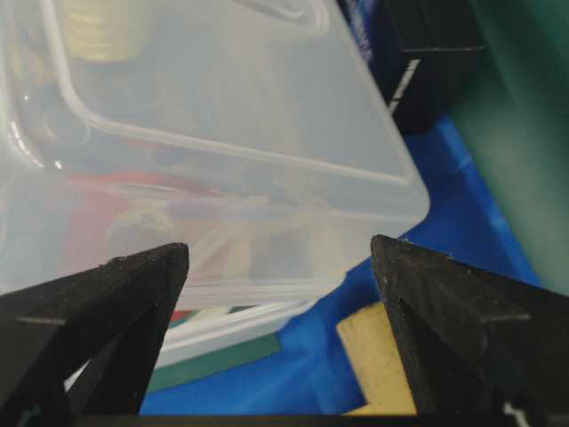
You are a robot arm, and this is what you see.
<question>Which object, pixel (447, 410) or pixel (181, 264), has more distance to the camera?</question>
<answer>Pixel (181, 264).</answer>
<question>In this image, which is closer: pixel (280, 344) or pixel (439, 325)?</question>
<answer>Pixel (439, 325).</answer>
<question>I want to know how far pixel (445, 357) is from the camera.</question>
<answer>123 mm.</answer>
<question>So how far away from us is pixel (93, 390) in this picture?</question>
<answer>118 mm.</answer>
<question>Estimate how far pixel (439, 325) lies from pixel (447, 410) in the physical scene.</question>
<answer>20 mm.</answer>
